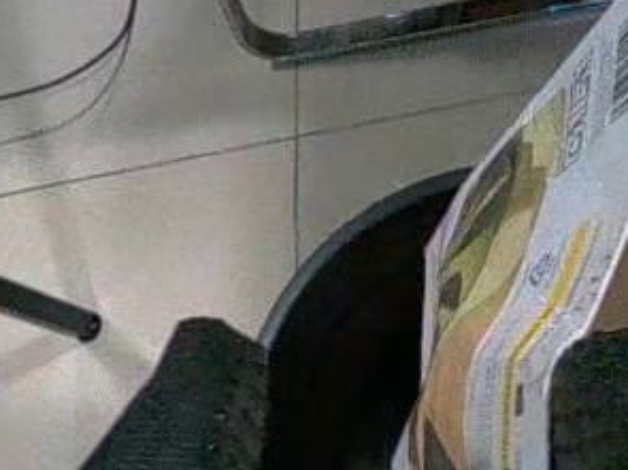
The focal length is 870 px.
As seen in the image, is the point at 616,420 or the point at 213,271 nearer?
the point at 616,420

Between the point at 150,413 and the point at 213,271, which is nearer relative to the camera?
the point at 150,413

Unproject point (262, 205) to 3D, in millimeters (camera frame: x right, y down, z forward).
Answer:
(-43, -24, 738)

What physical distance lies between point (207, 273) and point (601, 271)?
0.63 meters

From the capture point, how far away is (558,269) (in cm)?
13.2

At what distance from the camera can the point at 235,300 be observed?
715mm

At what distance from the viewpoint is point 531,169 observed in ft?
0.54

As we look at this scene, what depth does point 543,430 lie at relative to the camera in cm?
11.1

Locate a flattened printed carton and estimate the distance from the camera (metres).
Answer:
(541, 290), 0.136 metres

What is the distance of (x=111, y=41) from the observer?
867 mm

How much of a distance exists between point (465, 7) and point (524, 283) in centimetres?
60.3

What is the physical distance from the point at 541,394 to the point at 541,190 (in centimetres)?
5.0

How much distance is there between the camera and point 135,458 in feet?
0.23

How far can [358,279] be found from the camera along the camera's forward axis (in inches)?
16.69

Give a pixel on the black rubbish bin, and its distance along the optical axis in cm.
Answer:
(331, 345), 44.2 cm

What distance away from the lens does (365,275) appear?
1.388 feet

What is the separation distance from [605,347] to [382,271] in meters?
0.33

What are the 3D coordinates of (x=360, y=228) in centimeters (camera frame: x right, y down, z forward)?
(2.2, -0.2, 39.5)
